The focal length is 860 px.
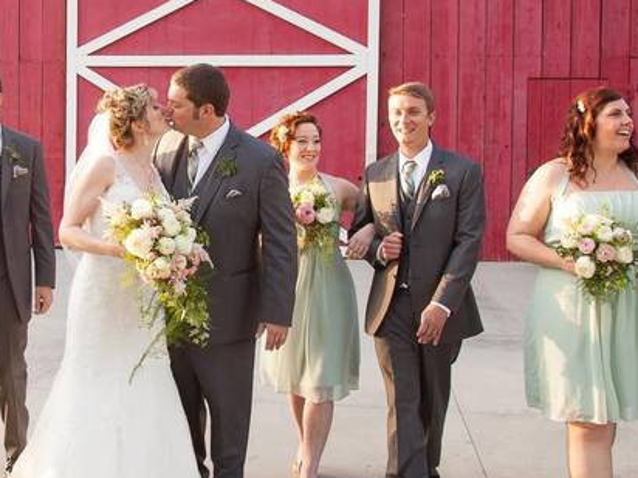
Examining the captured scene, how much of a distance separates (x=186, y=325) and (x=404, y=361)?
0.92 m

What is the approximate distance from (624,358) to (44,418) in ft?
7.32

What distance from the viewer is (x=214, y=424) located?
3.61 metres

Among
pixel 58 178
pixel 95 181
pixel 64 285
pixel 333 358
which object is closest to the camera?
pixel 95 181

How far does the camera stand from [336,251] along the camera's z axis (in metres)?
4.10

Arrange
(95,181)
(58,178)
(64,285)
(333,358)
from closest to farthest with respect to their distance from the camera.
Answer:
(95,181), (333,358), (64,285), (58,178)

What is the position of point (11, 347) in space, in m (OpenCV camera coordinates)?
(-1.41, 0.51, 3.84)

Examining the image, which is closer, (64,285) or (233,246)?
(233,246)

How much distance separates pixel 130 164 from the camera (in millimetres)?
3421

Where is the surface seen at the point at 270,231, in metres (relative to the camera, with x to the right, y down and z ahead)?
(-0.20, -0.03, 3.49)

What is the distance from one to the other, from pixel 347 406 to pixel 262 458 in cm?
102

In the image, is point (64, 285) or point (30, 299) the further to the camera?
point (64, 285)

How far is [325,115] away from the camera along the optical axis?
33.4 feet

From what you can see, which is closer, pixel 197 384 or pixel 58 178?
pixel 197 384

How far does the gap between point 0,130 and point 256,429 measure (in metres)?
2.20

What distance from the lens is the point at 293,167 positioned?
4.30 metres

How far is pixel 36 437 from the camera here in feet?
10.8

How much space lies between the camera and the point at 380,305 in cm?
379

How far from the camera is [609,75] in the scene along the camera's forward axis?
1014 cm

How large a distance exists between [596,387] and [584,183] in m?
0.78

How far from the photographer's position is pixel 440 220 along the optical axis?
369cm

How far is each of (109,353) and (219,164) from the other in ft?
2.87

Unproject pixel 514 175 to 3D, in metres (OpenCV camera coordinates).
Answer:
(2.15, -0.73, 10.27)
